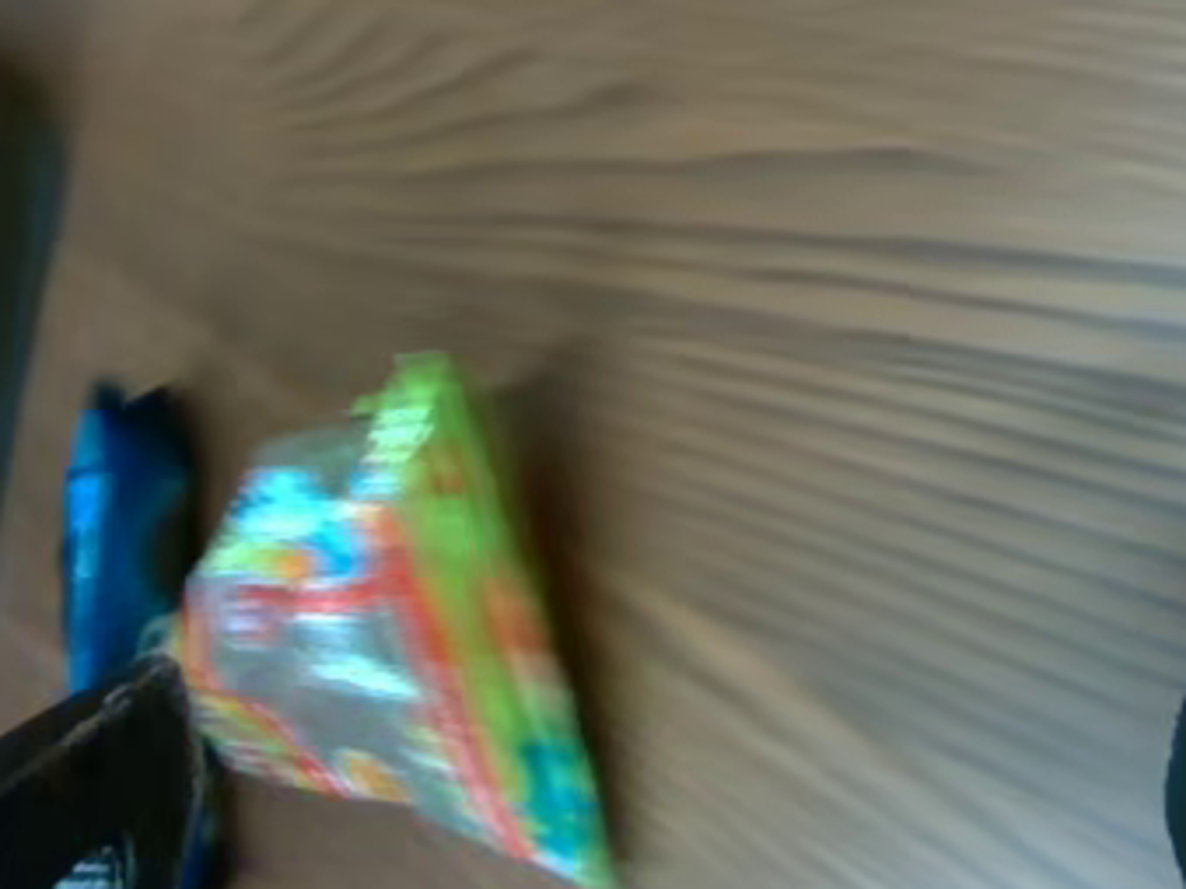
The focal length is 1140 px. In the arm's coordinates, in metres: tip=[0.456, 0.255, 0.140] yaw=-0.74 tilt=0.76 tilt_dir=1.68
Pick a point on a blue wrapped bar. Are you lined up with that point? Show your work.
Blue wrapped bar: at (120, 540)
Where the gripper would land, going straight down: (1132, 521)
Gap right in the image ≈ -0.314 m
Gap up in the image ≈ -0.031 m
Image right, in the arm's axes = (cos(yaw), sin(yaw)) = (cos(-0.74), sin(-0.74)) = (0.738, -0.674)
Image up, in the arm's axes = (-sin(yaw), cos(yaw)) = (0.674, 0.738)
Move = gap right * image right + gap up * image up = -0.314 * (0.738, -0.674) + (-0.031) * (0.674, 0.738) = (-0.253, 0.189) m
Goal = tip + move = (0.456, 0.255) + (-0.253, 0.189) = (0.203, 0.444) m
Length of the move = sqrt((-0.253)^2 + 0.189^2) = 0.316 m
Lined up (within 0.02 m)? 0.316 >= 0.02, so no
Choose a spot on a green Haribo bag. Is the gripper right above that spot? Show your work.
Green Haribo bag: at (411, 645)
Where the gripper would land, going straight down: (1132, 521)
Gap right in the image ≈ -0.154 m
Gap up in the image ≈ -0.038 m
Image right, in the arm's axes = (cos(yaw), sin(yaw)) = (cos(-0.74), sin(-0.74)) = (0.738, -0.674)
Image up, in the arm's axes = (-sin(yaw), cos(yaw)) = (0.674, 0.738)
Move = gap right * image right + gap up * image up = -0.154 * (0.738, -0.674) + (-0.038) * (0.674, 0.738) = (-0.139, 0.076) m
Goal = tip + move = (0.456, 0.255) + (-0.139, 0.076) = (0.317, 0.331) m
Length of the move = sqrt((-0.139)^2 + 0.076^2) = 0.158 m
Lined up (within 0.02 m)? 0.158 >= 0.02, so no
